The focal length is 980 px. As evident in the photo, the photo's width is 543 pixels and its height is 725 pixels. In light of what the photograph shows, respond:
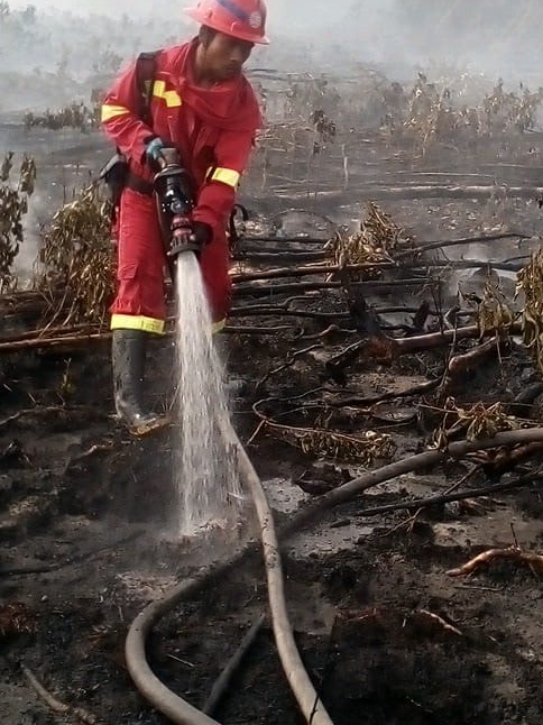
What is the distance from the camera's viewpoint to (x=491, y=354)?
17.3 ft

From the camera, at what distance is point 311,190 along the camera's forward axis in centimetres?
976

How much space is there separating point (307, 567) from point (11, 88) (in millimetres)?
17039

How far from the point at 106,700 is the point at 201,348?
70.8 inches

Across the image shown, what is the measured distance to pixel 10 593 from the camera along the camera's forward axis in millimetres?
3376

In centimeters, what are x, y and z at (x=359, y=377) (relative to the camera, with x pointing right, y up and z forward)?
(48, -8, 528)

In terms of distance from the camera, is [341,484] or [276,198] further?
[276,198]

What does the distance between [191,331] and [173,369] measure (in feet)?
3.20

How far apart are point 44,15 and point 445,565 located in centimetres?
3501

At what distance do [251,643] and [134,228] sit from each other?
2.12 m

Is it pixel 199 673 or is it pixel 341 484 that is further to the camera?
pixel 341 484

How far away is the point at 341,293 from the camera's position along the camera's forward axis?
20.7 feet

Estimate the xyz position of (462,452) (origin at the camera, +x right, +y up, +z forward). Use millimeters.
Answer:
(765, -360, 3891)

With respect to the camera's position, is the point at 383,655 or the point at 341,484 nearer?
the point at 383,655

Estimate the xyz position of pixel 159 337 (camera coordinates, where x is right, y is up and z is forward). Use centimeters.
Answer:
(-56, 13, 505)

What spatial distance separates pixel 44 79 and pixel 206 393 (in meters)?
16.9

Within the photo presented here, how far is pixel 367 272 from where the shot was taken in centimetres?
610

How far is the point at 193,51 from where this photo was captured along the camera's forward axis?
449cm

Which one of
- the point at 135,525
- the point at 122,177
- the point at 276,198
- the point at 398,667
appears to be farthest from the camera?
the point at 276,198

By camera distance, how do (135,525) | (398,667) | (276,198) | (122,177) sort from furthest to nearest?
(276,198), (122,177), (135,525), (398,667)

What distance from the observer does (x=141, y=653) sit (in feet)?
9.42

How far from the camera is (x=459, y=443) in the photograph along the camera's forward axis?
397 centimetres

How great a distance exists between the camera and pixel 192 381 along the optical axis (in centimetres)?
439
